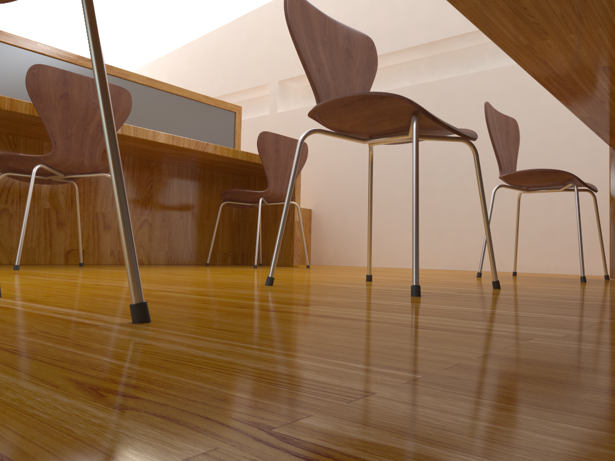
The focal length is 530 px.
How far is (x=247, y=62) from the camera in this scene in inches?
178

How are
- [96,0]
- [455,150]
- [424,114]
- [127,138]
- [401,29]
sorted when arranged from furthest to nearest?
[96,0], [401,29], [455,150], [127,138], [424,114]

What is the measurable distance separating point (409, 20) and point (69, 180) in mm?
2474

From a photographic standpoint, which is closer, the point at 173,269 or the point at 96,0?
the point at 173,269

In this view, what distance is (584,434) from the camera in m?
0.21

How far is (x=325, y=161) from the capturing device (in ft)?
12.9

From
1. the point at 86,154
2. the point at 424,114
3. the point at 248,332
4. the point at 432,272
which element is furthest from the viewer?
the point at 432,272

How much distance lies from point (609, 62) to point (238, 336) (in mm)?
1278

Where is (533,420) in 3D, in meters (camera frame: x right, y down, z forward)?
(0.10, 0.08, 0.23)

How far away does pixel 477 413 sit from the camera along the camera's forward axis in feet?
0.78

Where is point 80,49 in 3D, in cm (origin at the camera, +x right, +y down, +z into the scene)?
(-283, -226, 664)

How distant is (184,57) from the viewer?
5093 millimetres

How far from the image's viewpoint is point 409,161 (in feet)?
11.5

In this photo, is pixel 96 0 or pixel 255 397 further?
pixel 96 0

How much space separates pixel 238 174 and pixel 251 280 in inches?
78.7

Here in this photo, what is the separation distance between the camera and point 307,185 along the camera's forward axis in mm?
4040

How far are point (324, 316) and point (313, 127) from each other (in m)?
3.54

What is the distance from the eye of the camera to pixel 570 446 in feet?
0.65

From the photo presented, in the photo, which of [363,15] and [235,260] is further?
[363,15]

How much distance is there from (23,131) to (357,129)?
166cm

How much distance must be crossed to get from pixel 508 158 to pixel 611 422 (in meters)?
2.13

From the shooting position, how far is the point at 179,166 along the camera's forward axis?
301 centimetres

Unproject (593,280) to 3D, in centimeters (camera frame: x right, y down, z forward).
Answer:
(107, 19, 198)
